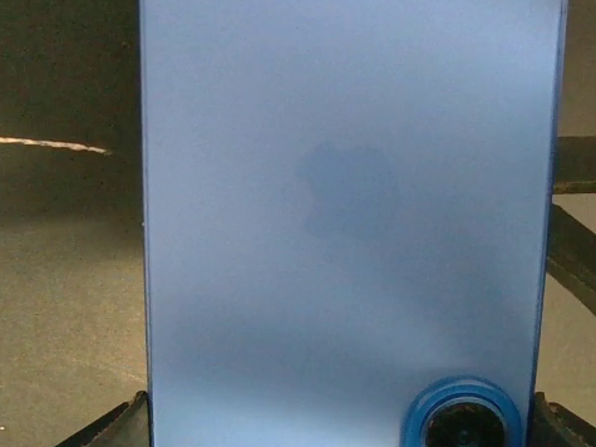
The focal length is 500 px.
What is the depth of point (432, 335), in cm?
8.7
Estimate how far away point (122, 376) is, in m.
0.152
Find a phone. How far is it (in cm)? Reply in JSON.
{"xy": [350, 107], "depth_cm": 8.2}
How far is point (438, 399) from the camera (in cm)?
8.6
